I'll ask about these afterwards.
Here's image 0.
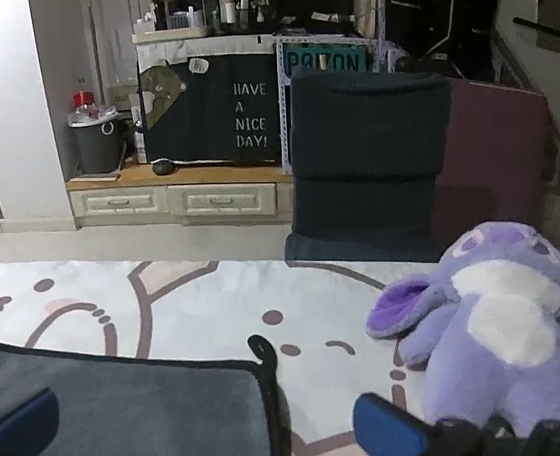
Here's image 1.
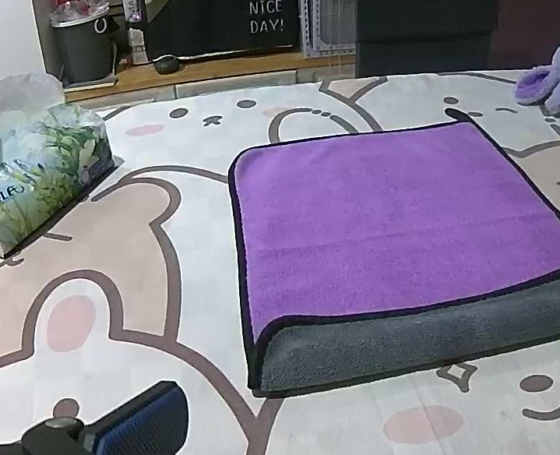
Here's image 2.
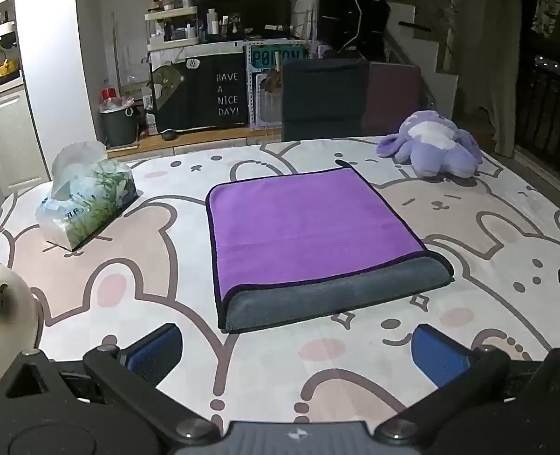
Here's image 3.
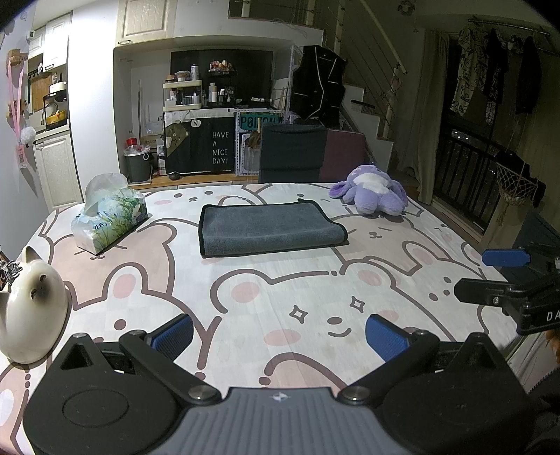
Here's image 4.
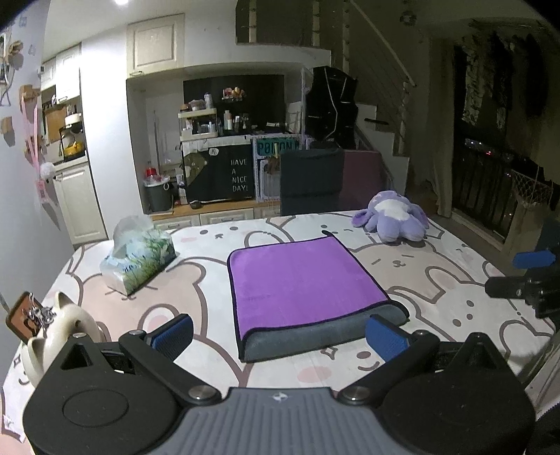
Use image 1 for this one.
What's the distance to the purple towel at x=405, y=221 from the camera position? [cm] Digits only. 50.8
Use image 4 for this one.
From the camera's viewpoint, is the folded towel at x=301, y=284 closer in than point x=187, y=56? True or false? true
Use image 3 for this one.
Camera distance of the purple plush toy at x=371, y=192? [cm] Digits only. 65.7
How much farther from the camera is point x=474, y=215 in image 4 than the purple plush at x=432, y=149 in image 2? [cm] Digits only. 179.2
